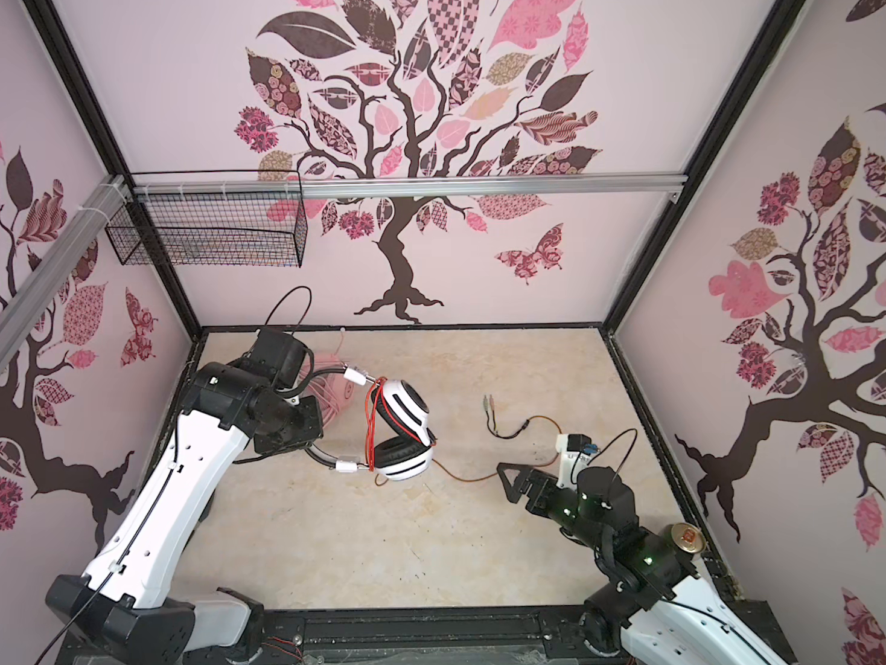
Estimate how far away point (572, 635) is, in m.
0.751
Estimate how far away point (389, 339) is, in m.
1.221
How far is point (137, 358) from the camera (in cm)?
99.6
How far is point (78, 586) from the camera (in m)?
0.384
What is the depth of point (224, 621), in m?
0.593
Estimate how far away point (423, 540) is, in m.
0.869
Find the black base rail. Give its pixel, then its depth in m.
(562, 637), 0.749 m
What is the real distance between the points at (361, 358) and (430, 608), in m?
0.608
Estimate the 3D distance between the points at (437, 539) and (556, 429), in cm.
39.0
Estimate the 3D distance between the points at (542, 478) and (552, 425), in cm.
36.8
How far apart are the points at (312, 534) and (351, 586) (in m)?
0.128
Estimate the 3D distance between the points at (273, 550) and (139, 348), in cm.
55.0
